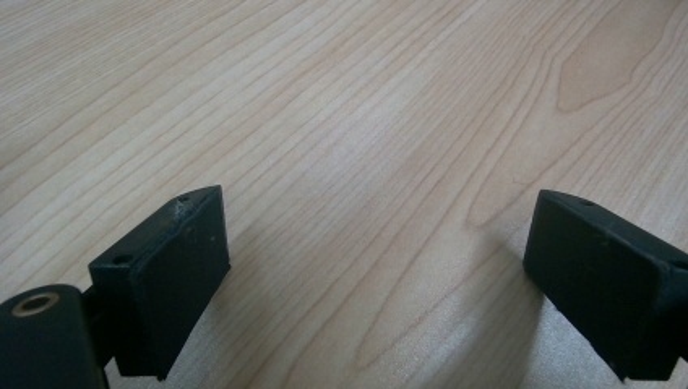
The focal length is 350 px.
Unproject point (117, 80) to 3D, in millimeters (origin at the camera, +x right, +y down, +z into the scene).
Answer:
(-82, -42, 128)

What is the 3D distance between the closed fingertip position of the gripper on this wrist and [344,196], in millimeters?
13

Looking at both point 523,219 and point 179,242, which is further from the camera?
point 523,219

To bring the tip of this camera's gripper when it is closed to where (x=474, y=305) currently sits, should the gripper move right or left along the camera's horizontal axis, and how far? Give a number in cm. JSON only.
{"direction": "right", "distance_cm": 2.4}

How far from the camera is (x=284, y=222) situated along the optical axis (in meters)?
0.103

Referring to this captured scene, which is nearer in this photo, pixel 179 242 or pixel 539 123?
pixel 179 242

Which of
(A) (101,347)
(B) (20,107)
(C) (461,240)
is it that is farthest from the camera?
(B) (20,107)

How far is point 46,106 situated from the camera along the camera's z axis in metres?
0.122

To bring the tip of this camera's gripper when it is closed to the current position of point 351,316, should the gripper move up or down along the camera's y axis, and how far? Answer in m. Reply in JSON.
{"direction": "down", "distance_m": 0.025}

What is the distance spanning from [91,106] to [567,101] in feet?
0.552

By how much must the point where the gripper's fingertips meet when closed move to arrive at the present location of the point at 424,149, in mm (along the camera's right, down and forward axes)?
(16, -21, 2)

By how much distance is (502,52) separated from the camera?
0.135 m

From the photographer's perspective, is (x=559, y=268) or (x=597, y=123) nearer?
(x=559, y=268)

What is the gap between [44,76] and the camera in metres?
0.129

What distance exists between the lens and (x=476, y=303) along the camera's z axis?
93 millimetres

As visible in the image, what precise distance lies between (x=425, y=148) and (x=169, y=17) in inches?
4.64

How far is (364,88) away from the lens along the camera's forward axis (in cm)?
12.6

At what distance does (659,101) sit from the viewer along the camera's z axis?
0.124 metres

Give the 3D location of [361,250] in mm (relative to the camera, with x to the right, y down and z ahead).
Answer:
(5, 16, 99)

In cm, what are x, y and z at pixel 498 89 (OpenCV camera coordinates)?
(5.7, -3.8, 12.6)

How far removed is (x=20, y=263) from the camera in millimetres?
97

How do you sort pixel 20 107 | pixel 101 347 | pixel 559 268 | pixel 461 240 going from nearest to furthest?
pixel 101 347 → pixel 559 268 → pixel 461 240 → pixel 20 107

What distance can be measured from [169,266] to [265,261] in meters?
0.035

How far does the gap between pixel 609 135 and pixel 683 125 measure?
2.7 cm

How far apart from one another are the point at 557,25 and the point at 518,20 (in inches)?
0.61

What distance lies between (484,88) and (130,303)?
0.124m

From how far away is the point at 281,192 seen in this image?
107mm
